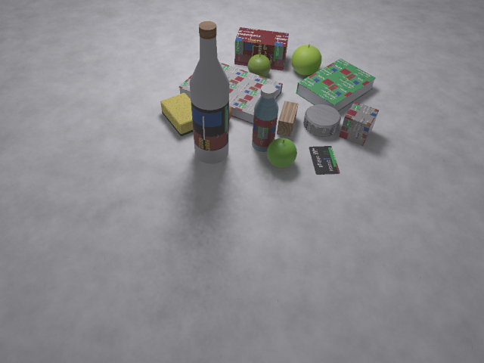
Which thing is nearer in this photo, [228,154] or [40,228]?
[40,228]

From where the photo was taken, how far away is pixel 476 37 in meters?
1.283

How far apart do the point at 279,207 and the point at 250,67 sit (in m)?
0.438

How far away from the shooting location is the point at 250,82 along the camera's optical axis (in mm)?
1044

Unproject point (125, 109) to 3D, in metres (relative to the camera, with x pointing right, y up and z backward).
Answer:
(-0.286, 0.178, -1.000)

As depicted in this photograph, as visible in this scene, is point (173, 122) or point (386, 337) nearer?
point (386, 337)

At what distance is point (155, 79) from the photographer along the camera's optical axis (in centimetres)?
108.2

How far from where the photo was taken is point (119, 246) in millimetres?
748

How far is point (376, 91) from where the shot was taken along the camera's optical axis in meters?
1.082

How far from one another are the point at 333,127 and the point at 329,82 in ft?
0.537

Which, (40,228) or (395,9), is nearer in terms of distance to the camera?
(40,228)

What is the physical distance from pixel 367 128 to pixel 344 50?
0.410m

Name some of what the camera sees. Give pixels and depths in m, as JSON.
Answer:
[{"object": "book", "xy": [336, 85], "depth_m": 1.035}, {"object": "block", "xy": [286, 119], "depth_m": 0.931}]

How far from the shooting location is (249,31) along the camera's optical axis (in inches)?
43.96

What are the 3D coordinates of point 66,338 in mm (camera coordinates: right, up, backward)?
(-274, -246, -636)

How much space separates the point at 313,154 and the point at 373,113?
168mm

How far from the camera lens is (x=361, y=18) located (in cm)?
133.8

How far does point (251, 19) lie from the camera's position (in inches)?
51.60
